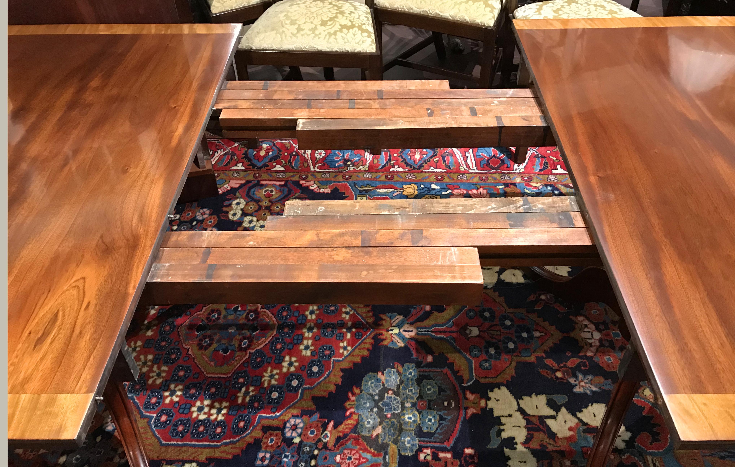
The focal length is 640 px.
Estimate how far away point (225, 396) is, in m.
1.73
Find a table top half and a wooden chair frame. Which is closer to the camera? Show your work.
Table top half: at (93, 198), depth ≈ 123.4 cm
Wooden chair frame: at (314, 59), depth ≈ 232.2 cm
Compare the depths: 123.4 < 232.2
Closer to the camera: table top half
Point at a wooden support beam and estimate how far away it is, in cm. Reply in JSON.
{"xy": [317, 276], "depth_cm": 114.5}
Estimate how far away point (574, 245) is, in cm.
122.0
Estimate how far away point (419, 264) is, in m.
1.17
